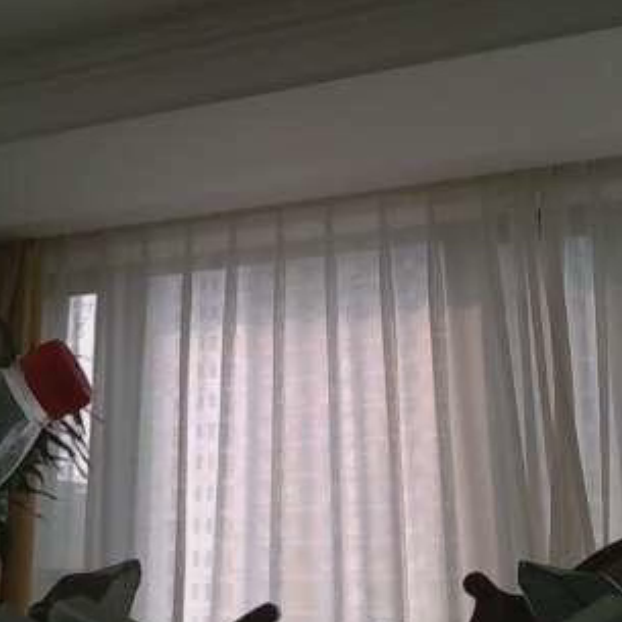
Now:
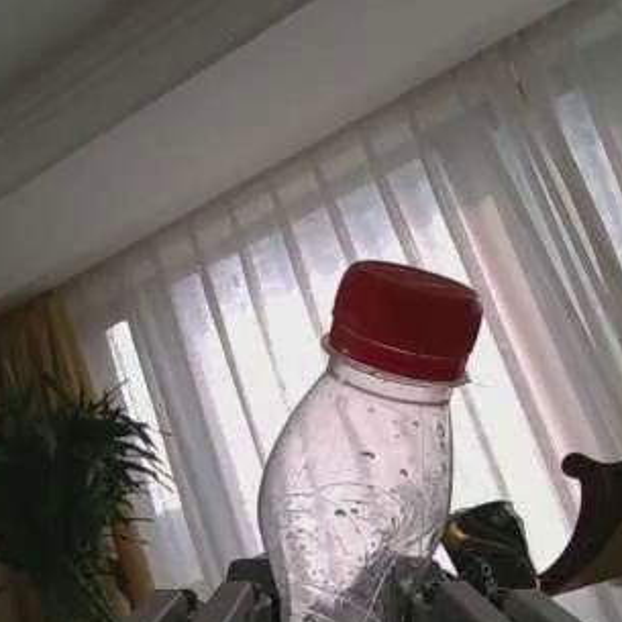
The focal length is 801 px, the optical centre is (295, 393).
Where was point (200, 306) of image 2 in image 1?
[173, 307]
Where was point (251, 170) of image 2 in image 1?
[268, 199]
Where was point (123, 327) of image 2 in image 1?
[91, 300]
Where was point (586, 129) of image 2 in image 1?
[584, 275]
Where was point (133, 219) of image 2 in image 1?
[139, 203]
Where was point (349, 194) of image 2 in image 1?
[350, 254]
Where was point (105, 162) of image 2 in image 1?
[134, 142]
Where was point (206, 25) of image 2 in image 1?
[277, 55]
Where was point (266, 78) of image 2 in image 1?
[314, 123]
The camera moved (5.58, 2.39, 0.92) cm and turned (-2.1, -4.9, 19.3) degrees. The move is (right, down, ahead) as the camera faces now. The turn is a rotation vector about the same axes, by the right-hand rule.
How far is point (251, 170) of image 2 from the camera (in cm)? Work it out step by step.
Match in image 1: (268, 199)
Lens distortion: small
Corrected for the turn = (268, 199) rotated by (2.1, 4.9, -19.3) degrees = (267, 177)
Disparity in x = 267 - 251 = 16 px
Pixels from centre = 267 - 295 = -28 px
Depth = (focal length * move right - pixels from centre * move ahead) / disparity = (801 * 5.58 - (-28) * 0.92) / 16 = (4469.58 - (-25.76)) / 16 = 4495.34 / 16 = 281.0 cm
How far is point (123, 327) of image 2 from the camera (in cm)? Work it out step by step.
Match in image 1: (91, 300)
Lens distortion: small
Corrected for the turn = (91, 300) rotated by (2.1, 4.9, -19.3) degrees = (137, 333)
Disparity in x = 137 - 123 = 14 px
Pixels from centre = 137 - 295 = -158 px
Depth = (focal length * move right - pixels from centre * move ahead) / disparity = (801 * 5.58 - (-158) * 0.92) / 14 = (4469.58 - (-145.36)) / 14 = 4614.94 / 14 = 329.6 cm
